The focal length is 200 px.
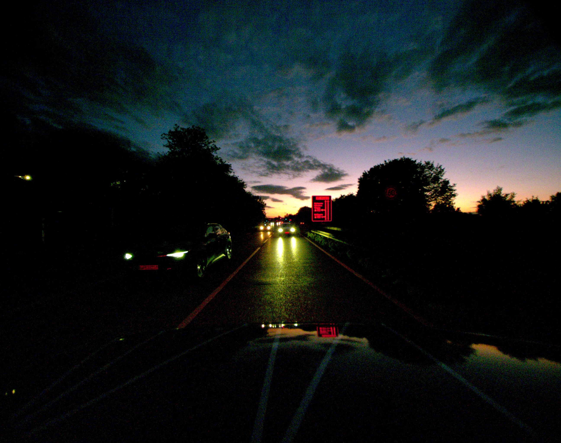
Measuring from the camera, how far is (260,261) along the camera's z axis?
8.50 metres

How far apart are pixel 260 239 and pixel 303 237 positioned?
4.30 meters

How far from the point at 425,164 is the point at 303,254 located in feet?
96.3

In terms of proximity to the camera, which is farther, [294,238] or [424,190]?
[424,190]

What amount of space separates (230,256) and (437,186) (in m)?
34.8

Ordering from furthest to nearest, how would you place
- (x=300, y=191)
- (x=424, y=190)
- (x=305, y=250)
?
1. (x=424, y=190)
2. (x=300, y=191)
3. (x=305, y=250)

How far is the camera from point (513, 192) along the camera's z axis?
2715 centimetres

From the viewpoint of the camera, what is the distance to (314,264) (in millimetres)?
7757

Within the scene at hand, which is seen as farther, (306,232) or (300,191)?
(300,191)

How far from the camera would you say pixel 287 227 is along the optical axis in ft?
78.9

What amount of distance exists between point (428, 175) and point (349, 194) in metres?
26.3

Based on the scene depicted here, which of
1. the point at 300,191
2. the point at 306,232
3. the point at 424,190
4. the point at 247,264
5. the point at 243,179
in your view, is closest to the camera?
the point at 247,264

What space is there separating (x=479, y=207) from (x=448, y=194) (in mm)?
7927

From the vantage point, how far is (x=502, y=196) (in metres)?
28.2

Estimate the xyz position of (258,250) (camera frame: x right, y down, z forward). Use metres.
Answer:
(-1.33, 1.60, 11.63)

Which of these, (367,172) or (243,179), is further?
(243,179)

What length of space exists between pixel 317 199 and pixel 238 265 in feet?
62.3

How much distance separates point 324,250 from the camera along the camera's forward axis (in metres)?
11.2

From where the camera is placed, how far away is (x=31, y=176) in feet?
72.5

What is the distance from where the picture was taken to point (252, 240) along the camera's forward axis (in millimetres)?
17911

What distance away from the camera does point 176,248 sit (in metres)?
5.47

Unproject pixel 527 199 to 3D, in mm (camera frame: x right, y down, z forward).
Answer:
(60407, -5877, 48472)

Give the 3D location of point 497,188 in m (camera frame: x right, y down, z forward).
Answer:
(30.59, -4.94, 27.96)
